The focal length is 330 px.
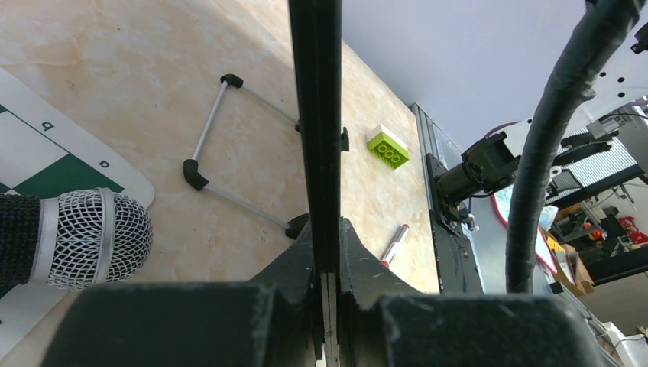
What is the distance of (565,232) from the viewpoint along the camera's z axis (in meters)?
4.30

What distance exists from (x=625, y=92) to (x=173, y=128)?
539 mm

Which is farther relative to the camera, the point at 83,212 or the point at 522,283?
the point at 83,212

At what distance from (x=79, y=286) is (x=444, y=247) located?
47.2 cm

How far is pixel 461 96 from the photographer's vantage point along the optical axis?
82.9 cm

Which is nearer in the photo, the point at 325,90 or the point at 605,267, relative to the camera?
the point at 325,90

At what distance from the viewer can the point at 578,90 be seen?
72mm

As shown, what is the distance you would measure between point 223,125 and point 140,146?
0.284 feet

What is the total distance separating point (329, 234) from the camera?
0.248 ft

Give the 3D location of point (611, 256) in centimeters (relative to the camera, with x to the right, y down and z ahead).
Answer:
(324.8, 84.1, 375.4)

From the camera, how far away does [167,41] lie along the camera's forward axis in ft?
1.04

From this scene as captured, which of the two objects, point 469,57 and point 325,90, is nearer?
point 325,90

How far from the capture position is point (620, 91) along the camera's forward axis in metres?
0.43

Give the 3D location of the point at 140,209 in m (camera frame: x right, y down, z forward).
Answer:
(-0.097, 0.013, 0.168)

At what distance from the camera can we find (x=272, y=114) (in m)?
0.38

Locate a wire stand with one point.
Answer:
(191, 174)

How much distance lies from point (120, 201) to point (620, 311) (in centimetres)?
465.9

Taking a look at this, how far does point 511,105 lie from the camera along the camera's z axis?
82.8 cm
